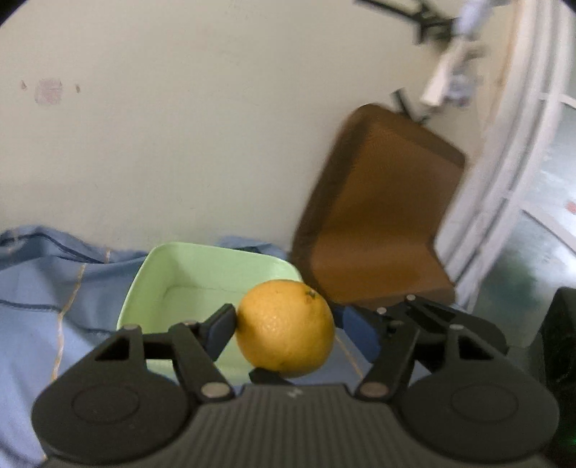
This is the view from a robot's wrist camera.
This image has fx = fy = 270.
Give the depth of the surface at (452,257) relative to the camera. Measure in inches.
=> 23.3
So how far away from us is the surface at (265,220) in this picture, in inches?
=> 14.5
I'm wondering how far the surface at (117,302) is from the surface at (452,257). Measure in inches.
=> 27.1
